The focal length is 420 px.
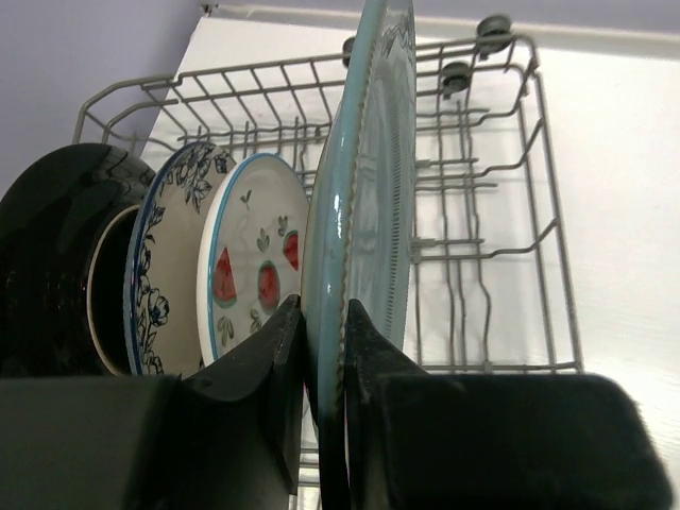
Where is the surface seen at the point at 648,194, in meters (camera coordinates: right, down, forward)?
(0.284, -0.061, 0.382)

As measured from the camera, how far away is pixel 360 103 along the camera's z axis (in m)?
0.11

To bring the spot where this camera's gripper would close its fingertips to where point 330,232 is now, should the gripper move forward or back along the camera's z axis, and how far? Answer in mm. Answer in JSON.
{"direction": "back", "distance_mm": 47}

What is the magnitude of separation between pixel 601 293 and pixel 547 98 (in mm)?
210

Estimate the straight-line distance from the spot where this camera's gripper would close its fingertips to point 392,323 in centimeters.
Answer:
10.3

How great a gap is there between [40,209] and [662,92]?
0.54 m

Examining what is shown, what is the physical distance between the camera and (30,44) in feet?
1.22

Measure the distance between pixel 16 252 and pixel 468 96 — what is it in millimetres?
403

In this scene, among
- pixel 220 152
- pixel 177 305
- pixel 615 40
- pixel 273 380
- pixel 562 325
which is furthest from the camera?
pixel 615 40

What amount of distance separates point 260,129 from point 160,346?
291 millimetres

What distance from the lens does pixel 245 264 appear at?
276 mm

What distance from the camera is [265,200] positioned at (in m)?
0.30

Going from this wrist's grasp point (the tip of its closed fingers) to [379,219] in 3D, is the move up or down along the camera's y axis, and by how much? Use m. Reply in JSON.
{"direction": "up", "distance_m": 0.037}

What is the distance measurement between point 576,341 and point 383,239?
156 millimetres

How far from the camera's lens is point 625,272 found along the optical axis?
366 millimetres

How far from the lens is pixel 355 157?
0.349ft

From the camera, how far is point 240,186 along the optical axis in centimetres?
26.3

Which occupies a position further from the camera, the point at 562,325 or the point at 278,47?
the point at 278,47

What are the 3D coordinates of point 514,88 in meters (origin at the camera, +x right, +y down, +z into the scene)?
(0.182, -0.183, 0.438)

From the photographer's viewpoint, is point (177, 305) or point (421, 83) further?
point (421, 83)

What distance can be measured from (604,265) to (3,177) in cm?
54.8

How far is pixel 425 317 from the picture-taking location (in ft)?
1.25

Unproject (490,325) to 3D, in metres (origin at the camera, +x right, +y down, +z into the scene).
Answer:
(0.132, 0.058, 0.370)

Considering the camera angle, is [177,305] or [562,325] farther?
[562,325]

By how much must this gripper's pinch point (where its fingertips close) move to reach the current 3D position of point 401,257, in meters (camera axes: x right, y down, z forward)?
(0.040, -0.018, 0.094)

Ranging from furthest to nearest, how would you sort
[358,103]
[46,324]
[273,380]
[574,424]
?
[46,324], [358,103], [273,380], [574,424]

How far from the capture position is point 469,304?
0.38 m
